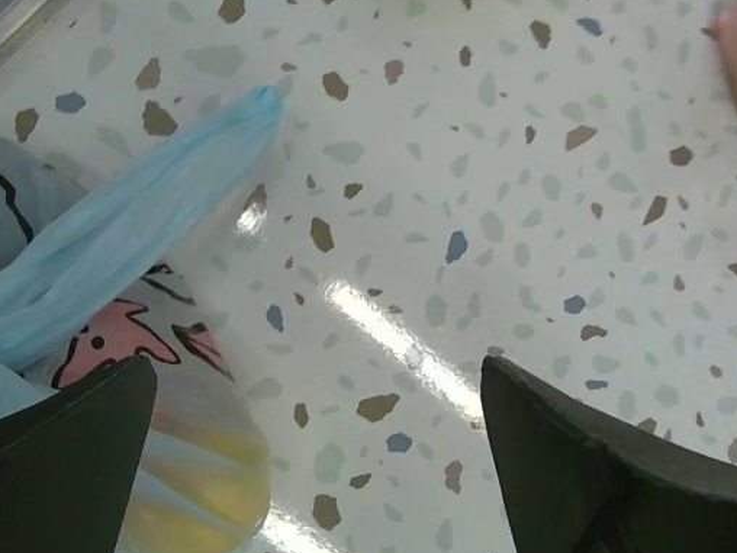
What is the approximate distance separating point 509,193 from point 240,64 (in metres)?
0.184

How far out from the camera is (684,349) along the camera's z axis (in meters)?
0.388

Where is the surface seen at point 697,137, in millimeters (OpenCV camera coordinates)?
(230, -98, 403)

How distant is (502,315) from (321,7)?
8.68 inches

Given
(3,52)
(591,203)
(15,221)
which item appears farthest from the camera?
(591,203)

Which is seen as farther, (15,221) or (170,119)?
(170,119)

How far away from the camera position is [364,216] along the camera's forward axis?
34.1 centimetres

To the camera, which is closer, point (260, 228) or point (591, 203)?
point (260, 228)

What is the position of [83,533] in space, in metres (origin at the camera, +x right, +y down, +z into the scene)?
(-0.055, 0.049, 0.105)

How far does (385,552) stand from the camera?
0.330 m

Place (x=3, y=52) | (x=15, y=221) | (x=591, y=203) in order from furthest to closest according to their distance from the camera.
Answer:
1. (x=591, y=203)
2. (x=3, y=52)
3. (x=15, y=221)

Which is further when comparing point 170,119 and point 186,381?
point 170,119

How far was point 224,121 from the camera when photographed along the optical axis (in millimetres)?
250

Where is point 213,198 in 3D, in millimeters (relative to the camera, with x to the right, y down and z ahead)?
(-67, -34, 243)

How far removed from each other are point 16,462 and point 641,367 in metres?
0.379

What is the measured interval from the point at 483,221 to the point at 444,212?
26 mm

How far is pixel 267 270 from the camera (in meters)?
0.325

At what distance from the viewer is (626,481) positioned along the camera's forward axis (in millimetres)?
75

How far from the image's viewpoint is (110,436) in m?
0.117

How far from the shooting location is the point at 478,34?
1.207ft

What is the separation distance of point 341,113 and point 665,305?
25.0cm

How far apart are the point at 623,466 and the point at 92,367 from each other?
197mm

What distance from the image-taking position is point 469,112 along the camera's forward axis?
14.27 inches
